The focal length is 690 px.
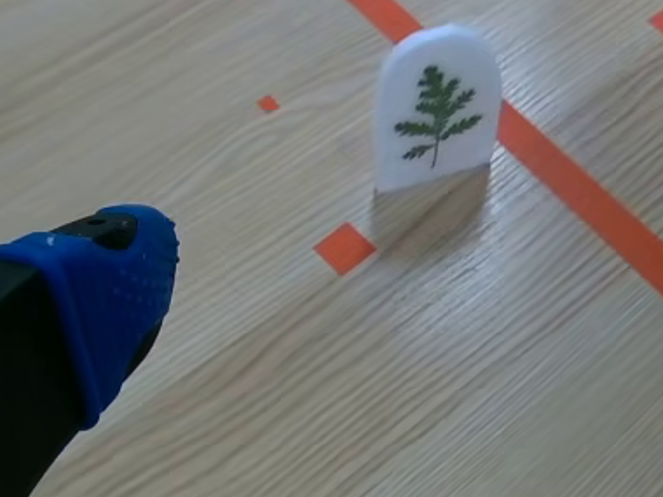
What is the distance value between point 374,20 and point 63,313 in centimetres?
30.8

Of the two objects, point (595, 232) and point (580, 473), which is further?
point (595, 232)

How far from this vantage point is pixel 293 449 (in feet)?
0.883

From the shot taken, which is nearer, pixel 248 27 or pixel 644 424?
pixel 644 424

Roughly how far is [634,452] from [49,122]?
1.007 feet

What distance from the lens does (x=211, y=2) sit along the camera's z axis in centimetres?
38.0

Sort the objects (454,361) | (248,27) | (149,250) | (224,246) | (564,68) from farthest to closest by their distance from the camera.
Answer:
1. (248,27)
2. (564,68)
3. (224,246)
4. (454,361)
5. (149,250)

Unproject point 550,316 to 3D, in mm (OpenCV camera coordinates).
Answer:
(91, 28, 280)

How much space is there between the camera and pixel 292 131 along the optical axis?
0.336 m

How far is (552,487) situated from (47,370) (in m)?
0.212

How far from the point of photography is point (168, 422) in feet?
0.917

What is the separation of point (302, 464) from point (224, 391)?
0.142 feet

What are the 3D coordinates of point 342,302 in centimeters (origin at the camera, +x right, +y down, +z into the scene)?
(0.5, 2.3, 29.3)

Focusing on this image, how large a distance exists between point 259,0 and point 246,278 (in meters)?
0.167

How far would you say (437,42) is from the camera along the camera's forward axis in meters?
0.241

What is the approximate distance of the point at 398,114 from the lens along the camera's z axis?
269mm

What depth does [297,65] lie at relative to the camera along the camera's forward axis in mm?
354

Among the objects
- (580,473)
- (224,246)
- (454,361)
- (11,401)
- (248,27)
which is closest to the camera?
(11,401)

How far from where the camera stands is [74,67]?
369 mm

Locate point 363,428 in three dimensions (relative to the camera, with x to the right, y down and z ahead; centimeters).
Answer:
(1.3, 6.9, 27.0)

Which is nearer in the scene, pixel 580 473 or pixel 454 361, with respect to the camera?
pixel 580 473

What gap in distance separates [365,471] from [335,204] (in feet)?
0.383

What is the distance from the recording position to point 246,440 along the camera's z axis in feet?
0.895
